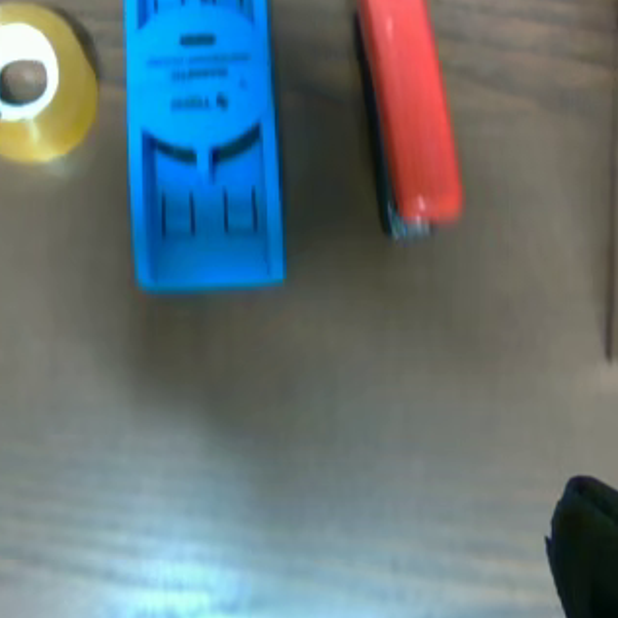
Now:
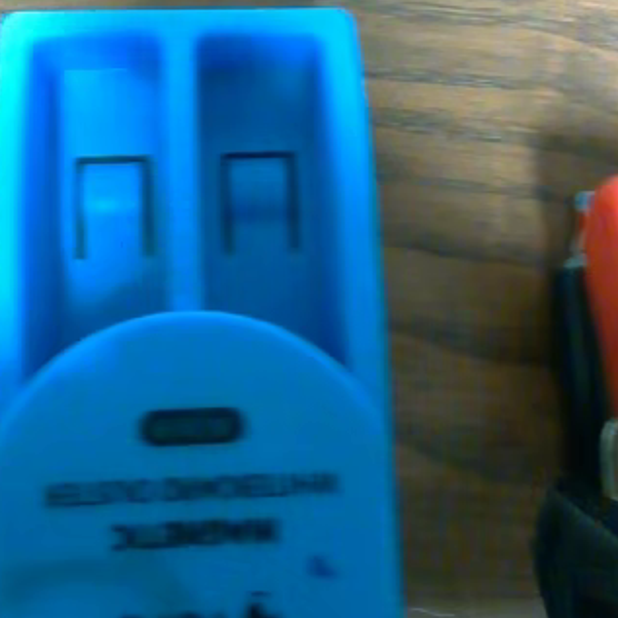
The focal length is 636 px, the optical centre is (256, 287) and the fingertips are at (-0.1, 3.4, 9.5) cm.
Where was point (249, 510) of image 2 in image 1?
[217, 65]
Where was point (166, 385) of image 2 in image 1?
[187, 26]
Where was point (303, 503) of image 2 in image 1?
[236, 63]
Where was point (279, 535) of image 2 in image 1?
[227, 73]
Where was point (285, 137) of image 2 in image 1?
out of view
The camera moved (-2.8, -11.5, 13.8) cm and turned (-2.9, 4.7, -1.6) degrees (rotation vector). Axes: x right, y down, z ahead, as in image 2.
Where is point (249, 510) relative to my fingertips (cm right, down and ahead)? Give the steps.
In image 1: (217, 65)
Lens distortion: small
With the camera's turn undone = (217, 65) rotated by (2.9, -4.7, 1.6) degrees = (170, 24)
Disparity in y = 24 - 510 = -486 px
Pixels from centre = 24 - 287 = -263 px
Depth = (focal length * move down - pixels from centre * move ahead) / disparity = (636 * (-11.5) - (-263) * 13.8) / (-486) = (-7314 - (-3629.4)) / (-486) = -3684.6 / (-486) = 7.6 cm
Right of the camera = (x - centre x) * depth / focal length = (249 - 256) * 7.6 / 636 = -0.1 cm
Down from the camera = (y - centre y) * depth / focal length = (510 - 287) * 7.6 / 636 = 2.7 cm
Offset = (right, down, depth) - fingertips = (-0.1, 2.7, 7.6) - (-0.1, 3.4, 9.5) = (0.0, -0.7, -1.9) cm
Between the fingers? maybe
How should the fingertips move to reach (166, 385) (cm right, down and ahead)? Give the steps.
In image 1: (187, 26)
Lens distortion: small
With the camera's turn undone = (187, 26) rotated by (2.9, -4.7, 1.6) degrees = (139, -19)
Disparity in y = -19 - 385 = -404 px
Pixels from centre = -19 - 287 = -306 px
Depth = (focal length * move down - pixels from centre * move ahead) / disparity = (636 * (-11.5) - (-306) * 13.8) / (-404) = (-7314 - (-4222.8)) / (-404) = -3091.2 / (-404) = 7.7 cm
Right of the camera = (x - centre x) * depth / focal length = (166 - 256) * 7.7 / 636 = -1.1 cm
Down from the camera = (y - centre y) * depth / focal length = (385 - 287) * 7.7 / 636 = 1.2 cm
Offset = (right, down, depth) - fingertips = (-1.1, 1.2, 7.7) - (-0.1, 3.4, 9.5) = (-1.0, -2.2, -1.8) cm
Between the fingers? no
